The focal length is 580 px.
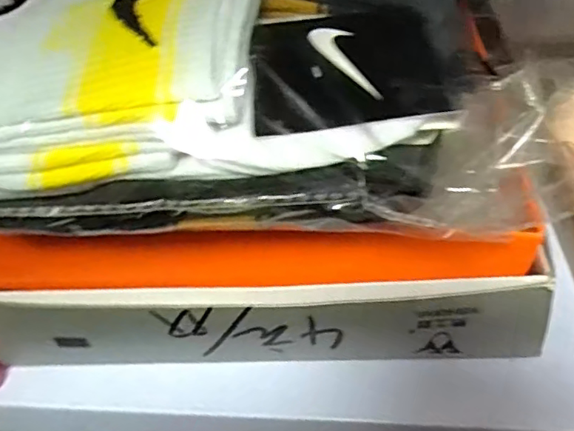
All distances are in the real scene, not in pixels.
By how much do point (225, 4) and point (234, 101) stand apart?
43 millimetres

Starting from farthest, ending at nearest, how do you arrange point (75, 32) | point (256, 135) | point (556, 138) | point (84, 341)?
1. point (556, 138)
2. point (84, 341)
3. point (75, 32)
4. point (256, 135)

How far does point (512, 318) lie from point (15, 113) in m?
0.20

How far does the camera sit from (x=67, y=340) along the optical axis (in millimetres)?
277

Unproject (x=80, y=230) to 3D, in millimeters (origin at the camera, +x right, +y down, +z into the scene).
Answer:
(-66, 5, 198)

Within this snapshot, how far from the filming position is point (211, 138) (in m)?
0.18

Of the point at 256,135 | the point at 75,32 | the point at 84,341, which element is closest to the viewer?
the point at 256,135

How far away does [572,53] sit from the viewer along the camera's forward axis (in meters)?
0.50

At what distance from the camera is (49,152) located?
18.4 cm

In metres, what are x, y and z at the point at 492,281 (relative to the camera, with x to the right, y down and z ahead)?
(0.085, 0.027, 0.231)

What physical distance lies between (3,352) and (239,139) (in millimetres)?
184

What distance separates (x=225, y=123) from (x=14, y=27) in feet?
0.29

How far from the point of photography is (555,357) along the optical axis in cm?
27.1

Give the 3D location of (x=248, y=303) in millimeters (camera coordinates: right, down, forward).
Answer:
(-15, 36, 244)

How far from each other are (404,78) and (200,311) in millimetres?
130

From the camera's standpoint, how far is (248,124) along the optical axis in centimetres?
18.2

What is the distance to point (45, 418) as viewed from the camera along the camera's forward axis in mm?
294

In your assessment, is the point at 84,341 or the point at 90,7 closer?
the point at 90,7

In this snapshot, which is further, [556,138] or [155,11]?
[556,138]

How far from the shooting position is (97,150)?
0.599 ft

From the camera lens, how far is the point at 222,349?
0.27 m

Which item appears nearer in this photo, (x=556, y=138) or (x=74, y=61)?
(x=74, y=61)

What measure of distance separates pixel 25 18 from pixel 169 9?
0.179 feet
